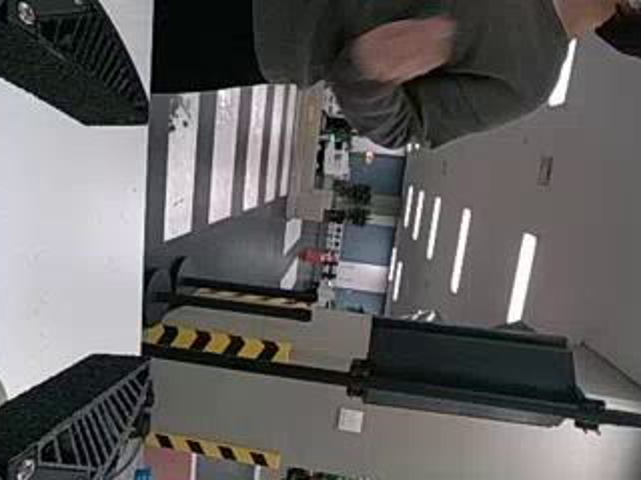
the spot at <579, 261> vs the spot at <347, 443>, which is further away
spot at <579, 261>
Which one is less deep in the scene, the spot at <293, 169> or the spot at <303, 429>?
spot at <303, 429>
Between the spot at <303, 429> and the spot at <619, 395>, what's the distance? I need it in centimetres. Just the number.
164
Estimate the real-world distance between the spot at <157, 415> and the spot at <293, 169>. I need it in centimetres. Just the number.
483
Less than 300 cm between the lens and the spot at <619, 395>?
yes
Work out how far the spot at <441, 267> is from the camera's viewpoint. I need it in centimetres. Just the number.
756
